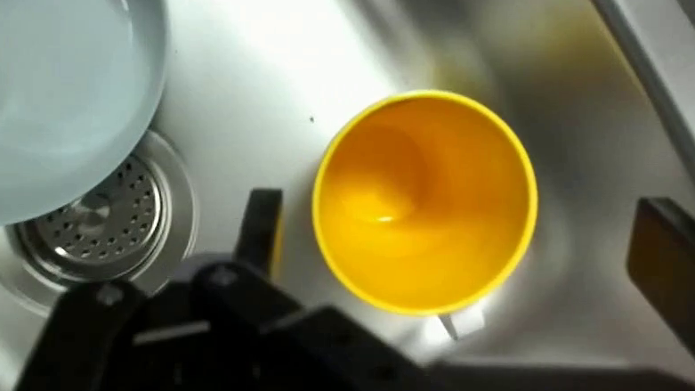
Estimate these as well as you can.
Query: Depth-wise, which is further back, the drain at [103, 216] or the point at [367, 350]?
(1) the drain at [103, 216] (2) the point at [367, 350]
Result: 1
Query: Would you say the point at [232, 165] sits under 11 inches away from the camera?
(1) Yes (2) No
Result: 2
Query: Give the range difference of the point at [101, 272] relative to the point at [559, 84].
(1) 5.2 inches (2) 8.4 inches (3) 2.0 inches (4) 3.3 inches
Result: 3
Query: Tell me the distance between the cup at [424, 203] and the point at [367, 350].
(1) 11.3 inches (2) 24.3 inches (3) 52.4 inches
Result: 1
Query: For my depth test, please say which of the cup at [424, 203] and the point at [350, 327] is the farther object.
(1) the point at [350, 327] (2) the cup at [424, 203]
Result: 2
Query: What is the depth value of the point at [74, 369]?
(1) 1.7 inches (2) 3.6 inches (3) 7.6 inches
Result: 2
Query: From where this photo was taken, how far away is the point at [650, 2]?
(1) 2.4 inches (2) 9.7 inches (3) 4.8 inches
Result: 2
